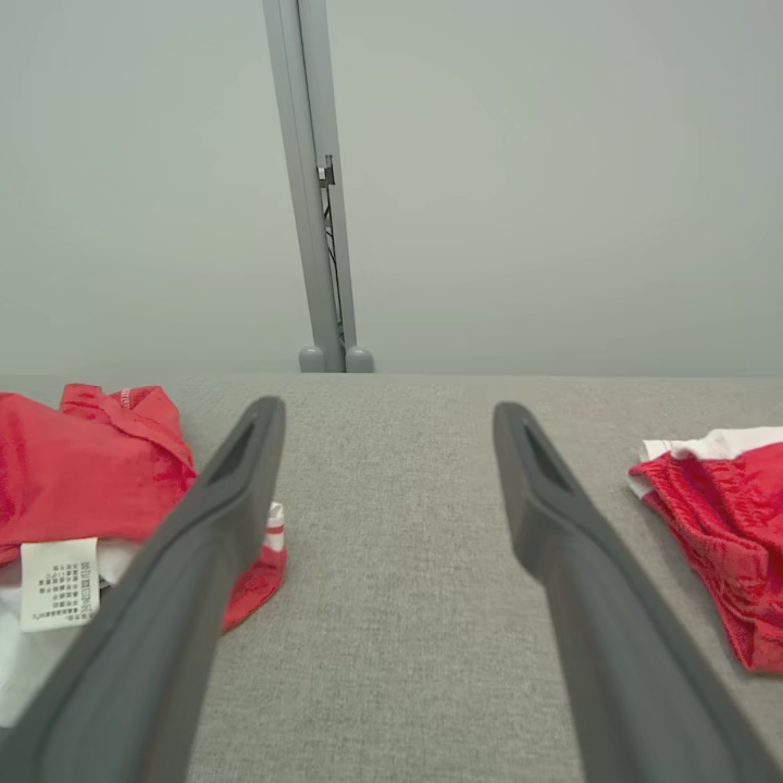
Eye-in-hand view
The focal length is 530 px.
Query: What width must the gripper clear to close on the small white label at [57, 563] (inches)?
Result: 1.1 inches
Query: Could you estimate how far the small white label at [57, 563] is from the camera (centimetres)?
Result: 18.7 centimetres
